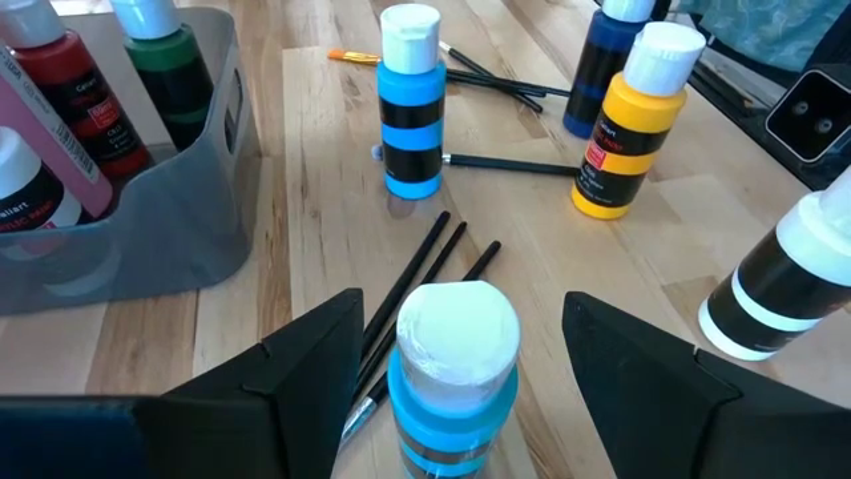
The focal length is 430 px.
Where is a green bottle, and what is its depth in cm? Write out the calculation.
Position in the image: (161, 44)
Endpoints: (141, 78), (198, 49)
Size in pixels = sqrt((198 - 141)^2 + (78 - 49)^2) = 64 px
Physical size: about 3.2 cm
Depth = focal length * physical size / size in pixels = 430 * 3.2 / 64 = 21.5 cm
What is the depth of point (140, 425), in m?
0.034
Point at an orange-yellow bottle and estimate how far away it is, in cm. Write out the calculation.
Position in the image: (645, 95)
Endpoints: (587, 214), (681, 26)
Size in pixels = sqrt((681 - 587)^2 + (214 - 26)^2) = 210 px
Physical size: about 9.9 cm
Depth = focal length * physical size / size in pixels = 430 * 9.9 / 210 = 20.3 cm
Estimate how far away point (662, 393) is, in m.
0.068
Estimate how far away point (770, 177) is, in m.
0.268
